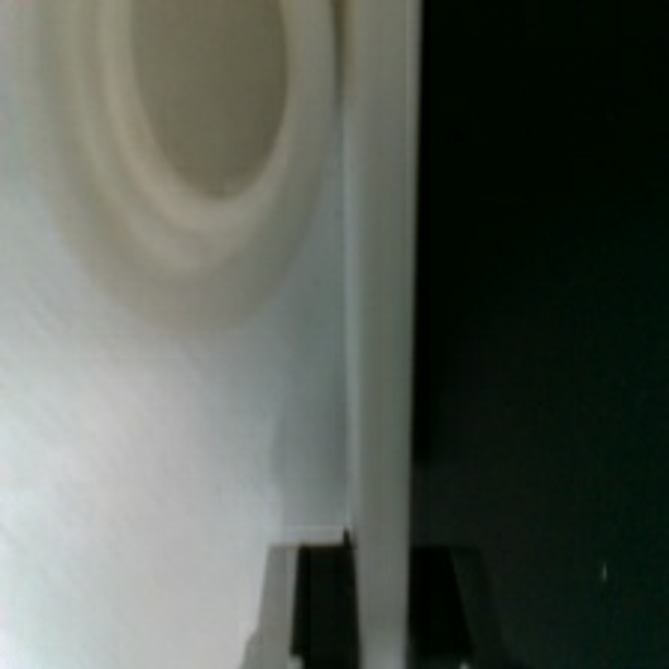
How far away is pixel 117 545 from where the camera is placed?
120 mm

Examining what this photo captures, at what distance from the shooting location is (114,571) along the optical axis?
122mm
